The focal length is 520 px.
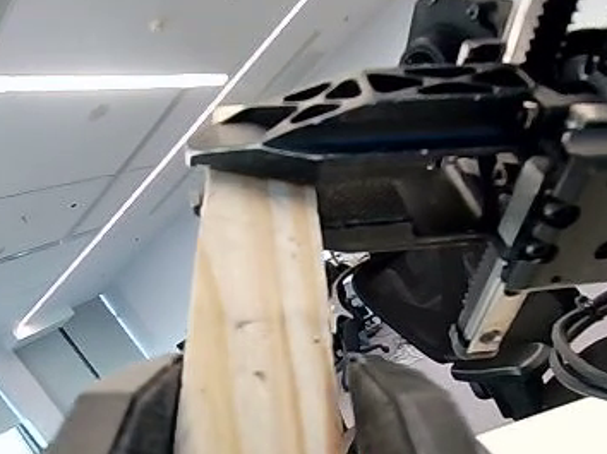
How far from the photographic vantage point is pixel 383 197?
0.565 feet

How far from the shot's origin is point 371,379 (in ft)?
0.263

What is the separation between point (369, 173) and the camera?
14.0 cm

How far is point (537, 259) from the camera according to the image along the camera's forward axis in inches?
6.26

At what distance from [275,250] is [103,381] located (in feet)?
0.157

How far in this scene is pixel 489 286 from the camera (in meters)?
0.177

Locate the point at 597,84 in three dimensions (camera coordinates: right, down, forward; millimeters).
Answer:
(78, -37, 157)

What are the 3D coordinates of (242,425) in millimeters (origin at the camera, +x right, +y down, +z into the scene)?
(-10, 33, 81)

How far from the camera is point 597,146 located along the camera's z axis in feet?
0.460

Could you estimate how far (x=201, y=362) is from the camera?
8.8 centimetres

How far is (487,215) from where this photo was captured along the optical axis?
171 millimetres

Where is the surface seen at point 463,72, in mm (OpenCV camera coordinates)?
(44, -41, 160)

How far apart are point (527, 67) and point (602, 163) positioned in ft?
0.126

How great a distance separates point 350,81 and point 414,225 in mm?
50

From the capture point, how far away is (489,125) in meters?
0.149

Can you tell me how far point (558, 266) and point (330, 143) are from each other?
0.080m
